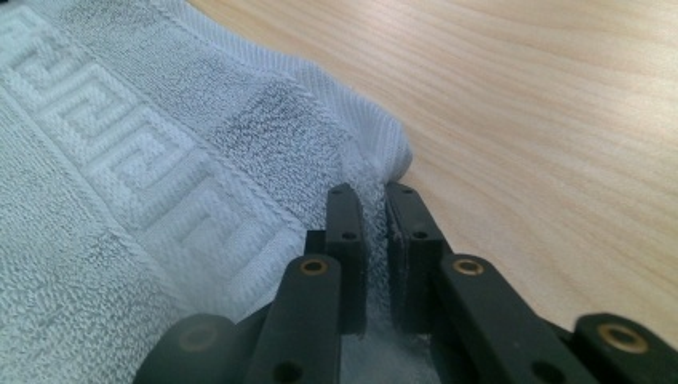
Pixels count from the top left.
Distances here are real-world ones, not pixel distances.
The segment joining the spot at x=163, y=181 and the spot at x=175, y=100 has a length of 0.054m.
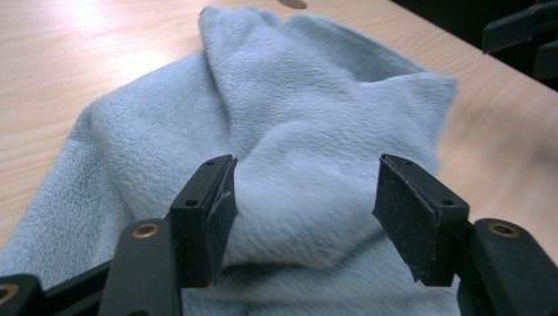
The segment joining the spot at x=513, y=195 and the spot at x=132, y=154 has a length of 0.318m.
